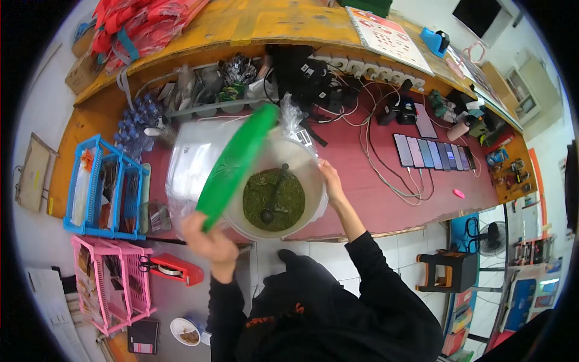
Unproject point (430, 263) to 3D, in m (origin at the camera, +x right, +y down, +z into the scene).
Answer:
(1.237, 0.708, 1.272)

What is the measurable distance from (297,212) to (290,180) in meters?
0.11

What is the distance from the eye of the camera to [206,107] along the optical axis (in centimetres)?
64.1

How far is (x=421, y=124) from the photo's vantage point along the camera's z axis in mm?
821

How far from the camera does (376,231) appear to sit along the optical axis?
624mm

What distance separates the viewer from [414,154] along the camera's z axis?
2.462ft

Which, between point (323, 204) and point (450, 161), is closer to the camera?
point (323, 204)

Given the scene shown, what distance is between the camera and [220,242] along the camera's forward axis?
23.6 centimetres

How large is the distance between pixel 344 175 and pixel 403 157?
0.33 m

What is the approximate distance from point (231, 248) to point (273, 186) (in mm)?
364

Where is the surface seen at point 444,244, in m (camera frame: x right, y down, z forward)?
(1.496, 0.591, 1.369)

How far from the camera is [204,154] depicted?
24.91 inches

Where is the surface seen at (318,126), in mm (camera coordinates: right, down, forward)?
(90, -242, 727)

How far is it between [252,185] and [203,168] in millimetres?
210

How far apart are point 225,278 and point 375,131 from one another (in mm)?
800

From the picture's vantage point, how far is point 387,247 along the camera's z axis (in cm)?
143.2

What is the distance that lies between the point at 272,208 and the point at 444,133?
107.7 cm

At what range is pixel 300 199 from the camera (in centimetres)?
61.4

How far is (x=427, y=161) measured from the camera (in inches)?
29.47
